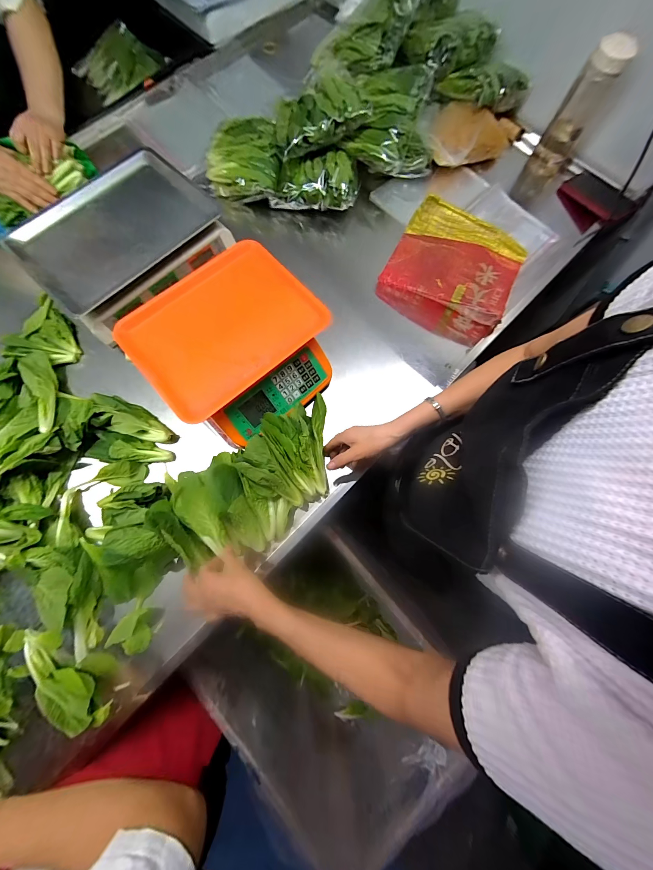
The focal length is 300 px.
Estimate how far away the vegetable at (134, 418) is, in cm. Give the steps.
Edges: (93, 405), (179, 438)
Physical size ≈ 17.4 cm
Size in the image = √((179 − 93)² + (438 − 405)²) = 92 px
Distance from the camera = focal length × physical size / size in the image = 300 × 17.4 / 92 = 56.7 cm
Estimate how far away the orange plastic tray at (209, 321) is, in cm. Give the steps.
Edges: (148, 382), (290, 272)
Physical size ≈ 30.4 cm
Size in the image = √((290 − 148)² + (382 − 272)²) = 180 px
Distance from the camera = focal length × physical size / size in the image = 300 × 30.4 / 180 = 50.7 cm
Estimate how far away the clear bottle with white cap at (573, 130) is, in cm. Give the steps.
Edges: (628, 33), (522, 206)
Physical size ≈ 47.5 cm
Size in the image = √((628 − 522)² + (206 − 33)²) = 203 px
Distance from the camera = focal length × physical size / size in the image = 300 × 47.5 / 203 = 70.2 cm
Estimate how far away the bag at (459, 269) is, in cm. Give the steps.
Edges: (392, 252), (505, 310)
Physical size ≈ 28.8 cm
Size in the image = √((505 − 392)² + (310 − 252)²) = 127 px
Distance from the camera = focal length × physical size / size in the image = 300 × 28.8 / 127 = 68.0 cm
